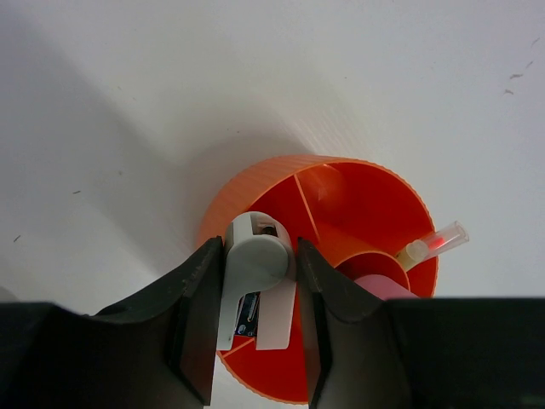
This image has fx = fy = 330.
- What's the distance to pixel [329, 284] from the camera position?
- Pixel [329, 284] sits about 9.1 centimetres away.
- Which object has the greater depth, pixel [453, 30] or pixel [473, 290]?
- That would be pixel [473, 290].
- the depth at pixel [166, 43]?
- Estimated at 22.1 centimetres.
